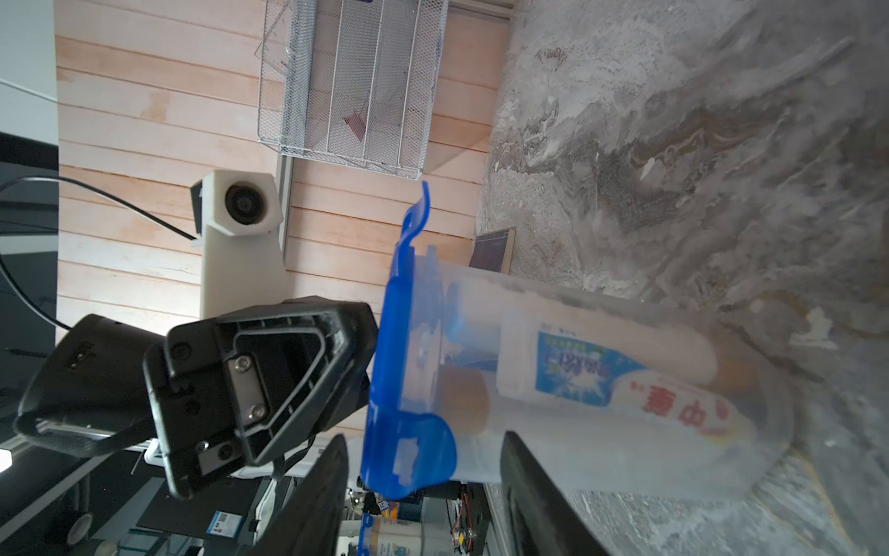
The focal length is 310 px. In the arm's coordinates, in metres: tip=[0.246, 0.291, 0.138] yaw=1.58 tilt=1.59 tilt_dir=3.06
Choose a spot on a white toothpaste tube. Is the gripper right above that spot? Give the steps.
White toothpaste tube: at (591, 371)
Going straight down, the gripper lands at: (796, 510)
Error right in the image ≈ 0.027 m (as if seen from straight overhead; perspective puts the point's pixel left of the landing spot)
Error up in the image ≈ 0.014 m
Image right, in the arm's axes = (cos(yaw), sin(yaw)) = (cos(1.58), sin(1.58)) = (-0.009, 1.000)
Image up, in the arm's axes = (-sin(yaw), cos(yaw)) = (-1.000, -0.009)
Move = error right × image right + error up × image up = 0.027 × (-0.009, 1.000) + 0.014 × (-1.000, -0.009) = (-0.014, 0.027) m
Target = tip + move = (0.246, 0.291) + (-0.014, 0.027) = (0.232, 0.318) m
Distance to move = √((-0.014)² + 0.027²) = 0.030 m
Lined up (within 0.02 m)? 0.030 ≥ 0.02, so no
